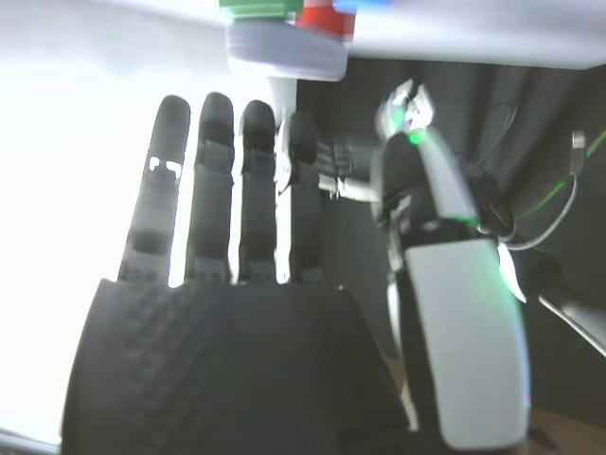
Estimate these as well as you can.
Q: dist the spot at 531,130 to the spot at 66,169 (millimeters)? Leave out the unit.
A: 1106
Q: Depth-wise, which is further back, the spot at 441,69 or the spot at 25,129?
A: spot at 441,69
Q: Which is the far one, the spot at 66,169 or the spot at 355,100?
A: spot at 355,100
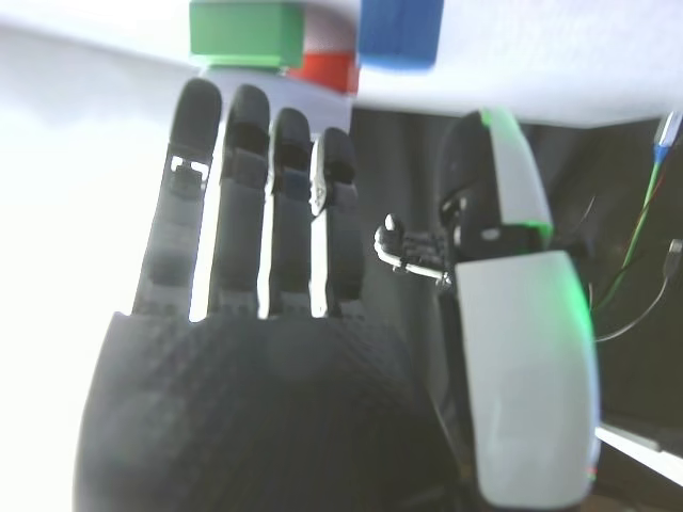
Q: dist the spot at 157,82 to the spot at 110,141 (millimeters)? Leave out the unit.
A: 105
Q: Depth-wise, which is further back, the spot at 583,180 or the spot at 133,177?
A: spot at 583,180
